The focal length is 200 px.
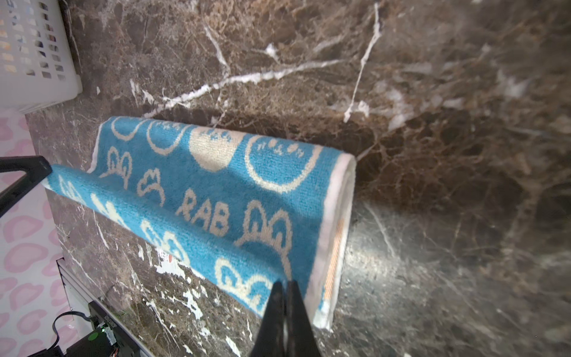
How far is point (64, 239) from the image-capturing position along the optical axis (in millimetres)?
489

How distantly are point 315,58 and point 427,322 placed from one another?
164 millimetres

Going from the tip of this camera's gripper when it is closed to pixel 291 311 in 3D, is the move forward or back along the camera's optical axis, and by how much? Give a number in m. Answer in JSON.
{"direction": "back", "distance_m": 0.021}

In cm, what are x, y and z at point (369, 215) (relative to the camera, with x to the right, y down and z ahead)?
(5.3, 2.1, 12.5)

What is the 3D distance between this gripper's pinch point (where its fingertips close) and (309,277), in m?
0.02

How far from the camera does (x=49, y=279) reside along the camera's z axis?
563 millimetres

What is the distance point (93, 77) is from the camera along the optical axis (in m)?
0.26

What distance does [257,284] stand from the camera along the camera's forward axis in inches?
3.89

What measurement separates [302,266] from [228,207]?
0.06 m

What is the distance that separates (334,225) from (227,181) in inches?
2.99

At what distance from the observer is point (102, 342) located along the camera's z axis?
0.40m

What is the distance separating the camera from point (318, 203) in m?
0.10

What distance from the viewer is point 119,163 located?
197mm

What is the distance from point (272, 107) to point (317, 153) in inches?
2.13

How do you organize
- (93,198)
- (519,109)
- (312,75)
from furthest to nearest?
1. (93,198)
2. (312,75)
3. (519,109)

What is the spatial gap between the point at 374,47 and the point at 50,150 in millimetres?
591

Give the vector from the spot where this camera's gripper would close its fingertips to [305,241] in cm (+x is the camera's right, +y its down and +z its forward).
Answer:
(1.3, -1.9, 1.4)

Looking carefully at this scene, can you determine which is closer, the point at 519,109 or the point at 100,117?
the point at 519,109

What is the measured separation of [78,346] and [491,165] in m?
0.65

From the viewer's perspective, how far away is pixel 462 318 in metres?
0.11

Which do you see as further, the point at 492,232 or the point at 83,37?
the point at 83,37

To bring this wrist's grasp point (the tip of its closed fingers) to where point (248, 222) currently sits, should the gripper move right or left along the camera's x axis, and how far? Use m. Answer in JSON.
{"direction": "left", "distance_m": 0.022}

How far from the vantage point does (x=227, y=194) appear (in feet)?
0.45

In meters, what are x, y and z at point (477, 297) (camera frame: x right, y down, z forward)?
(0.103, 0.059, 0.106)

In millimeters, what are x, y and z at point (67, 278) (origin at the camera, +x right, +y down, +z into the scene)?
(-606, 259, 555)

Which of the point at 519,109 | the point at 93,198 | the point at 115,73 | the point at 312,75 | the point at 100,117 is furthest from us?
the point at 100,117

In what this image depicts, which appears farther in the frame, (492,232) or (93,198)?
(93,198)
